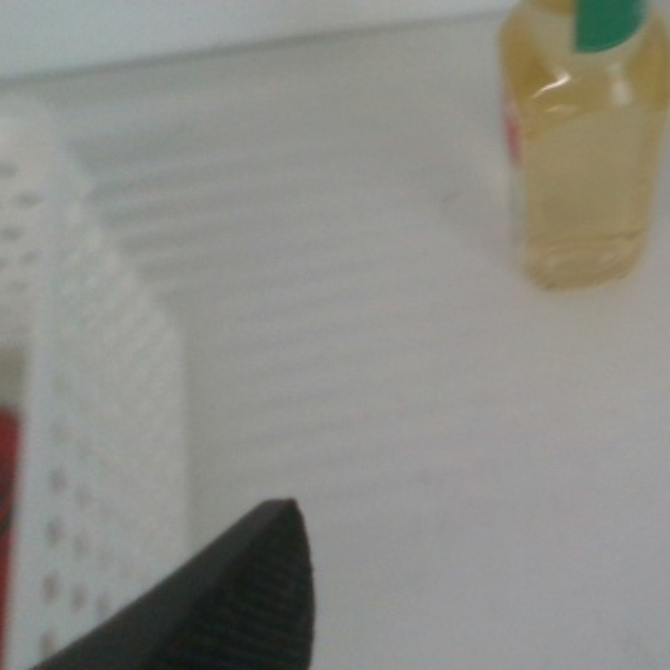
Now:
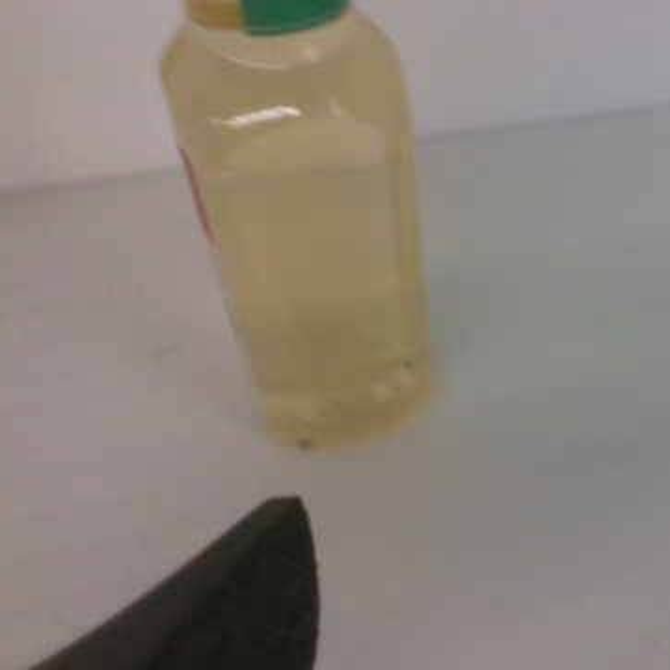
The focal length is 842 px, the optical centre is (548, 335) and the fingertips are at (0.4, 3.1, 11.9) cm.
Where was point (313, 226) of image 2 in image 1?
[588, 162]
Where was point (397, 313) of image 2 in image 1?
[628, 206]
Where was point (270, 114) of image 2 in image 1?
[579, 104]
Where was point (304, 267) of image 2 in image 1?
[575, 183]
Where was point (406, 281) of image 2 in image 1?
[640, 190]
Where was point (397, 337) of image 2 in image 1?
[625, 219]
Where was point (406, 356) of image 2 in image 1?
[629, 230]
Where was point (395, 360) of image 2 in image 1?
[621, 233]
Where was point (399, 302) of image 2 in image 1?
[633, 200]
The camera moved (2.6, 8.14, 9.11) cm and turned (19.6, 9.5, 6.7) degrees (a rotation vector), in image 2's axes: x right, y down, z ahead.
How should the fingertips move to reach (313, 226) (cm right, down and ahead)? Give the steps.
In image 1: (588, 162)
Lens distortion: small
Without the rotation = (588, 162) rotated by (-19.6, -9.5, -6.7) degrees = (444, 458)
Shift in y = 458 − 226 = 232 px
Pixels from centre = 458 − 335 = 123 px
Depth = (focal length × move down − pixels from centre × move ahead) / shift = (842 × 8.14 − 123 × 9.11) / 232 = (6853.88 − 1120.53) / 232 = 5733.35 / 232 = 24.7 cm
Right of the camera = (x − centre x) × depth / focal length = (313 − 548) × 24.7 / 842 = -6.9 cm
Down from the camera = (y − centre y) × depth / focal length = (226 − 335) × 24.7 / 842 = -3.2 cm
Offset = (right, down, depth) − fingertips = (-6.9, -3.2, 24.7) − (0.4, 3.1, 11.9) = (-7.3, -6.3, 12.8) cm
Would the fingertips close on that exact spot? no
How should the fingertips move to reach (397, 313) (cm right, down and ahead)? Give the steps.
In image 1: (628, 206)
Lens distortion: small
Without the rotation = (628, 206) rotated by (-19.6, -9.5, -6.7) degrees = (488, 497)
Shift in y = 497 − 313 = 184 px
Pixels from centre = 497 − 335 = 162 px
Depth = (focal length × move down − pixels from centre × move ahead) / shift = (842 × 8.14 − 162 × 9.11) / 184 = (6853.88 − 1475.82) / 184 = 5378.06 / 184 = 29.2 cm
Right of the camera = (x − centre x) × depth / focal length = (397 − 548) × 29.2 / 842 = -5.2 cm
Down from the camera = (y − centre y) × depth / focal length = (313 − 335) × 29.2 / 842 = -0.8 cm
Offset = (right, down, depth) − fingertips = (-5.2, -0.8, 29.2) − (0.4, 3.1, 11.9) = (-5.6, -3.9, 17.3) cm
Would the fingertips close on that exact spot? no
